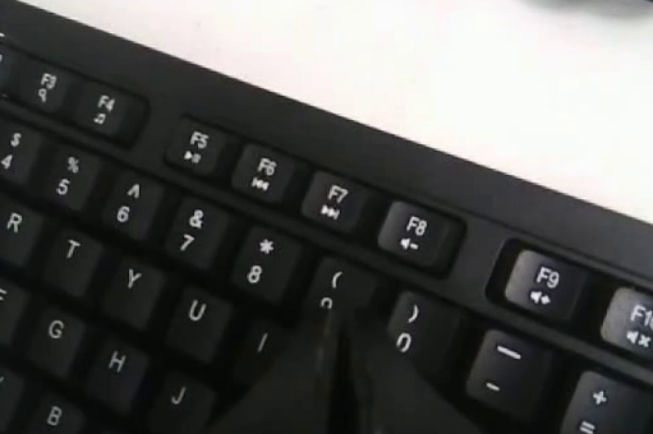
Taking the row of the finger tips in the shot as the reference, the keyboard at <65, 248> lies above it.
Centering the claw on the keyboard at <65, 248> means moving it 0.069 m to the left and 0.009 m up.
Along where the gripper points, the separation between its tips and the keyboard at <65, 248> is 0.047 m.
